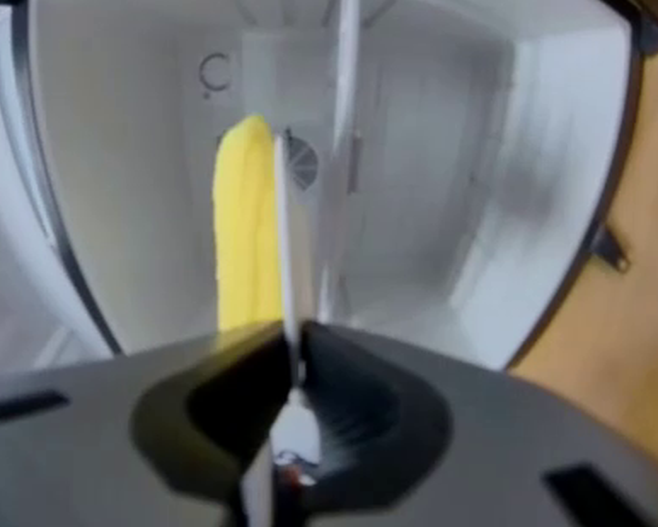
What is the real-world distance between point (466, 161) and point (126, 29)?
41.6cm

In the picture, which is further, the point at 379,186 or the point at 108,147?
the point at 379,186

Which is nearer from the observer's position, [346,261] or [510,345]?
[510,345]

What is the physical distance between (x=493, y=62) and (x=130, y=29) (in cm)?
38.4

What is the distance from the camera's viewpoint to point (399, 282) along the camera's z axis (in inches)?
16.30

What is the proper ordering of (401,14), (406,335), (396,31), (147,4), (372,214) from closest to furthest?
(147,4), (401,14), (396,31), (406,335), (372,214)

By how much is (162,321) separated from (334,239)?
0.226 metres

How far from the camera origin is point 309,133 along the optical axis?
0.288 m

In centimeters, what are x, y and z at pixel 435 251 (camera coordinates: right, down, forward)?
(17.7, -1.5, 42.2)

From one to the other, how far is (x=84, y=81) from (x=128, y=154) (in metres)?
0.079

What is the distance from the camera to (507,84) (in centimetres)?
21.3

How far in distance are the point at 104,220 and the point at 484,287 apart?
0.408 meters

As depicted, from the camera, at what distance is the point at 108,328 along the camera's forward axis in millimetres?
188

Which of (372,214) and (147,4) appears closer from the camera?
(147,4)

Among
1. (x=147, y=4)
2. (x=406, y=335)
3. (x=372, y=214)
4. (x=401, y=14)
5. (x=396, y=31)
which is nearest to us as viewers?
(x=147, y=4)

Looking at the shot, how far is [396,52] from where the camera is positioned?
240mm

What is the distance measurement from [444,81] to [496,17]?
0.450ft

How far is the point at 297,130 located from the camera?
0.284 m

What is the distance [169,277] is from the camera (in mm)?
279

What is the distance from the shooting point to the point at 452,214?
1.211ft

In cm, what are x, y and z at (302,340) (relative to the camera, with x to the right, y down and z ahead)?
(-1.0, 3.2, 10.8)

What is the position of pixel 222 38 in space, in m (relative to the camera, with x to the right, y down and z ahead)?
(-0.119, -0.253, 0.204)

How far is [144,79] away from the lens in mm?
163
